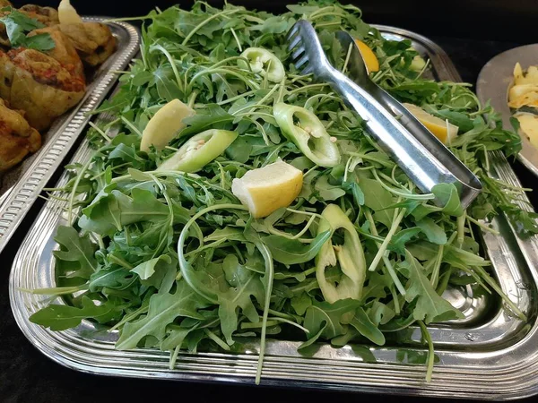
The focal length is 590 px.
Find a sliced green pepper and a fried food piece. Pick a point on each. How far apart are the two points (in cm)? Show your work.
Sliced green pepper: at (341, 258), depth ~ 42.1 cm
Fried food piece: at (91, 41), depth ~ 64.5 cm
Gap in the image plane ~ 32.6 cm
Depth gap = 64.5 - 42.1 = 22.4 cm
Total distance = sqrt(gap in the image plane**2 + depth gap**2) = sqrt(32.6**2 + 22.4**2) = 39.6 cm
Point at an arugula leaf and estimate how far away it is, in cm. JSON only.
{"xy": [74, 314], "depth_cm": 39.9}
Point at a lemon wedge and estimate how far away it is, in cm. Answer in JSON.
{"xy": [268, 188], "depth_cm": 40.9}
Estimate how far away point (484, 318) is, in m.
0.444
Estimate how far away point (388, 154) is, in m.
0.469
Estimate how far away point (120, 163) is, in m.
0.487
